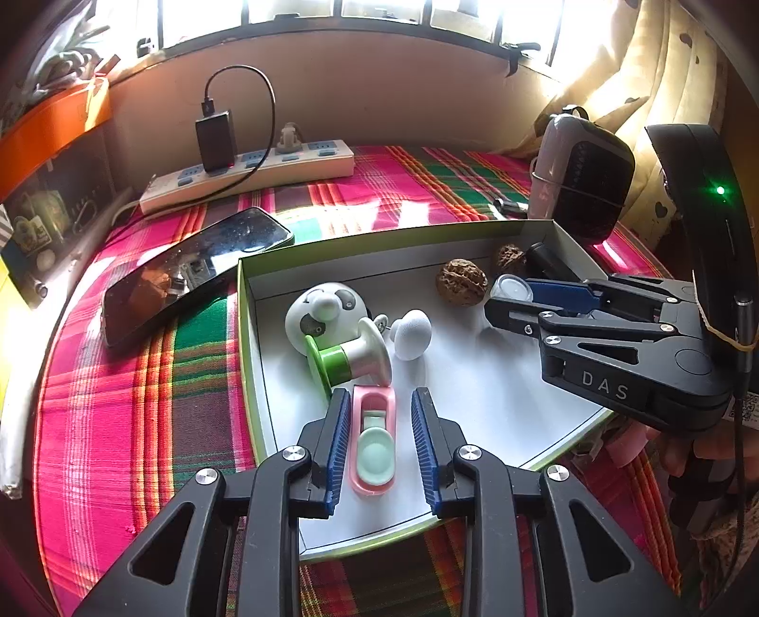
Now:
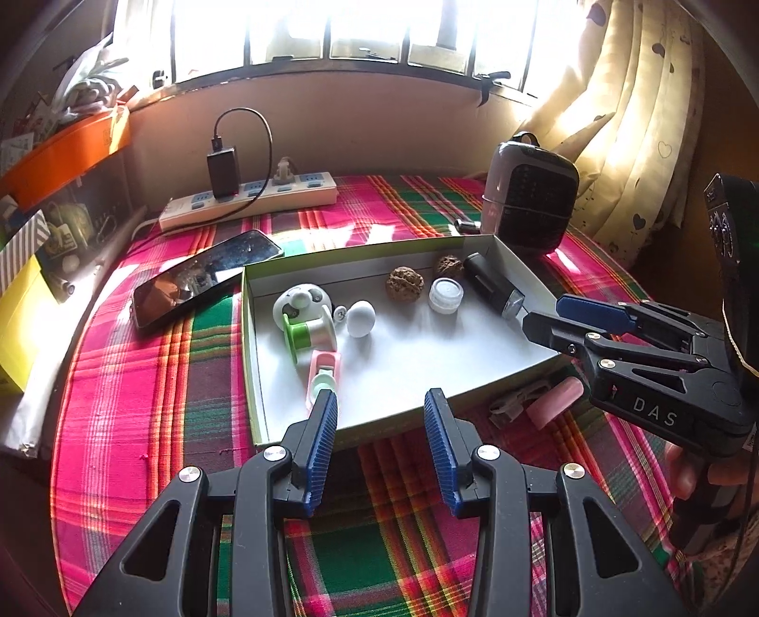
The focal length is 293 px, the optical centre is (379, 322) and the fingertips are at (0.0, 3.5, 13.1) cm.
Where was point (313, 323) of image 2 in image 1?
[353, 347]
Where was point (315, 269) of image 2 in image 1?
[339, 261]
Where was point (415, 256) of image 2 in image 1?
[466, 243]
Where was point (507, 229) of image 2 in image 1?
[562, 214]
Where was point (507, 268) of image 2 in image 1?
[570, 262]
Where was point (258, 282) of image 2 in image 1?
[261, 280]
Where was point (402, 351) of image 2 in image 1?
[465, 374]
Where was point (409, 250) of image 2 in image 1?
[460, 236]
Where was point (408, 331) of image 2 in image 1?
[470, 346]
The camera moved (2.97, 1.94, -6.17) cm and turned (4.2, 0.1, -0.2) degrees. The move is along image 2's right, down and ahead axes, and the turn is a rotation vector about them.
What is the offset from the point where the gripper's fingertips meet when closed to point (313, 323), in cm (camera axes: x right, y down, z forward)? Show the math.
In image 1: (353, 347)
Lens distortion: small
With the camera's turn undone = (353, 347) rotated by (-4.2, -0.1, 0.2) degrees = (352, 369)
Parallax in y = 369 - 323 = 46 px
Pixels from centre = 369 - 322 = 47 px
Depth = (focal length * move down - pixels from centre * move ahead) / parallax = (293 * 1.94 - 47 * (-6.17)) / 46 = (568.42 - (-289.99)) / 46 = 858.41 / 46 = 18.7 cm
Right of the camera = (x - centre x) * depth / focal length = (313 - 379) * 18.7 / 293 = -4.2 cm
Down from the camera = (y - centre y) * depth / focal length = (323 - 322) * 18.7 / 293 = 0.1 cm
From the fingertips = (right, down, depth) - fingertips = (-4.2, 0.1, 18.7) - (0.0, 3.5, 13.1) = (-4.2, -3.4, 5.6) cm
Between the fingers? no
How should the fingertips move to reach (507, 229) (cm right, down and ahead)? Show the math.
In image 1: (562, 214)
Lens distortion: too large to triangulate
Estimated depth ~ 29.4 cm
Right of the camera ~ 14.3 cm
Down from the camera ~ -10.4 cm
From the fingertips = (right, down, depth) - fingertips = (14.3, -10.4, 29.4) - (0.0, 3.5, 13.1) = (14.3, -13.9, 16.3) cm
Between the fingers? no
